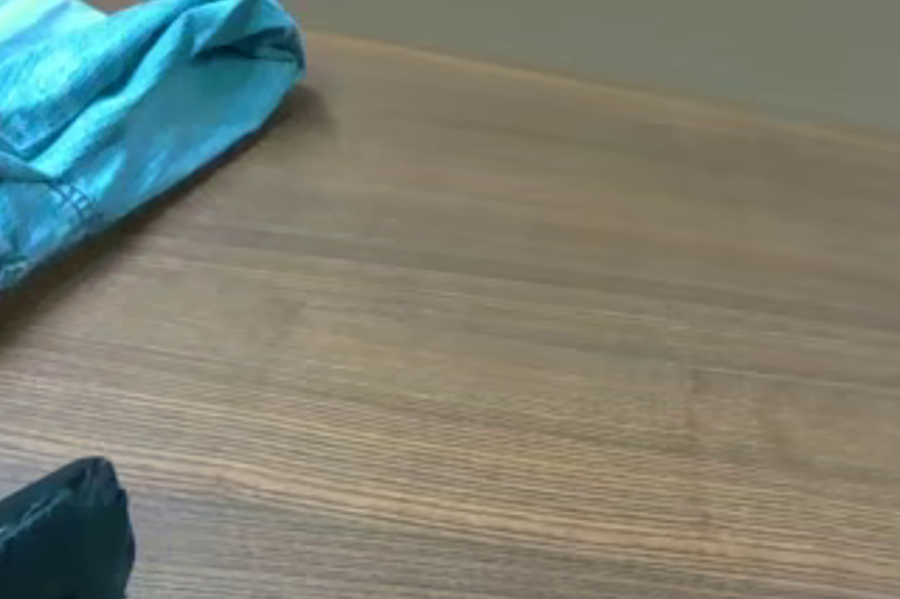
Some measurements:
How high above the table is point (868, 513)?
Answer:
0 mm.
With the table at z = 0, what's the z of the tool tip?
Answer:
172 mm.
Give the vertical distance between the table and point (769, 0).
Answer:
79 mm.
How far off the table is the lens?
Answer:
248 mm.
